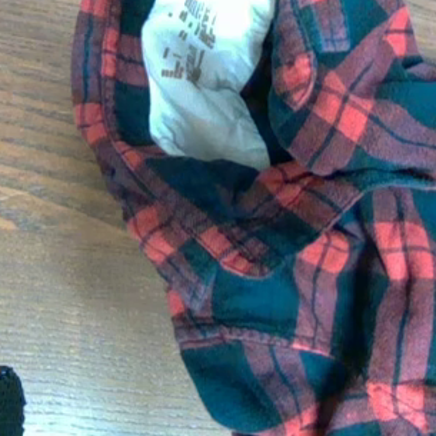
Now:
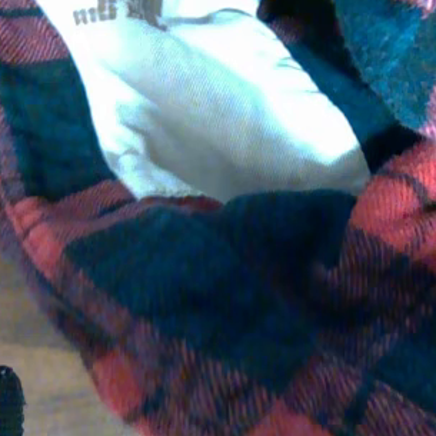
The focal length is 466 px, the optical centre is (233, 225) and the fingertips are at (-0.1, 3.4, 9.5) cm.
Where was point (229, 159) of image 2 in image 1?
[213, 149]
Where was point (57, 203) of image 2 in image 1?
[134, 147]
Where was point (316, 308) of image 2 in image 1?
[236, 208]
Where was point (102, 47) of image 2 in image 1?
[167, 87]
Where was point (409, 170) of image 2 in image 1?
[282, 167]
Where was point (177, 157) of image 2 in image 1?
[186, 145]
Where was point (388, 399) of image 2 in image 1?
[254, 240]
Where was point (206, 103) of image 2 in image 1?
[208, 124]
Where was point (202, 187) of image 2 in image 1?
[197, 159]
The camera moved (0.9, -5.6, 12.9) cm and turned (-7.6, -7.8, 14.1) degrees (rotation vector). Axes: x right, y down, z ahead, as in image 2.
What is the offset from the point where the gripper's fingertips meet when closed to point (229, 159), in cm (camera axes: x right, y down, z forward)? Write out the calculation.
In image 1: (213, 149)
Lens distortion: small
Without the rotation = (213, 149) rotated by (7.6, 7.8, -14.1) degrees = (250, 84)
Parallax in y = 84 - 159 = -75 px
Pixels from centre = 84 - 225 = -141 px
Depth = (focal length * move down - pixels from centre * move ahead) / parallax = (466 * (-5.6) - (-141) * 12.9) / (-75) = (-2609.6 - (-1818.9)) / (-75) = -790.7 / (-75) = 10.5 cm
Right of the camera = (x - centre x) * depth / focal length = (229 - 233) * 10.5 / 466 = -0.1 cm
Down from the camera = (y - centre y) * depth / focal length = (159 - 225) * 10.5 / 466 = -1.5 cm
Offset = (right, down, depth) - fingertips = (-0.1, -1.5, 10.5) - (-0.1, 3.4, 9.5) = (0.0, -4.9, 1.0) cm
Is that point where the fingertips would close? no
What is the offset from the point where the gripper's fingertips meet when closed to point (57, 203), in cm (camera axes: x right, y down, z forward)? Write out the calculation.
In image 1: (134, 147)
Lens distortion: small
Without the rotation = (134, 147) rotated by (7.6, 7.8, -14.1) degrees = (173, 104)
Parallax in x = 173 - 57 = 116 px
Pixels from centre = 173 - 233 = -60 px
Depth = (focal length * move right - pixels from centre * move ahead) / parallax = (466 * 0.9 - (-60) * 12.9) / 116 = (419.4 - (-774)) / 116 = 1193.4 / 116 = 10.3 cm
Right of the camera = (x - centre x) * depth / focal length = (57 - 233) * 10.3 / 466 = -3.9 cm
Down from the camera = (y - centre y) * depth / focal length = (203 - 225) * 10.3 / 466 = -0.5 cm
Offset = (right, down, depth) - fingertips = (-3.9, -0.5, 10.3) - (-0.1, 3.4, 9.5) = (-3.8, -3.9, 0.8) cm
Is that point where the fingertips would close? no
